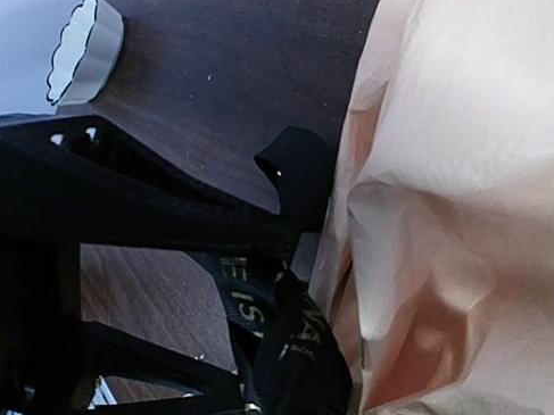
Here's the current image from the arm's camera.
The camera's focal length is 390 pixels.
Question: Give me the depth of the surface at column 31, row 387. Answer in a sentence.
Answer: That's 10.0 cm.

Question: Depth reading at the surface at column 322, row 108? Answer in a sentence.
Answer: I'd estimate 19.8 cm.

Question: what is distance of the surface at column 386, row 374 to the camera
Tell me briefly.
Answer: 9.4 cm, roughly.

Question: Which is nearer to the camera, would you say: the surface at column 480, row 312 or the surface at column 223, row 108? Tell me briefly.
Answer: The surface at column 480, row 312, it seems.

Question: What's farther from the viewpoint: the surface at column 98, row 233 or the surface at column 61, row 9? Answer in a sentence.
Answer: It would be the surface at column 61, row 9.

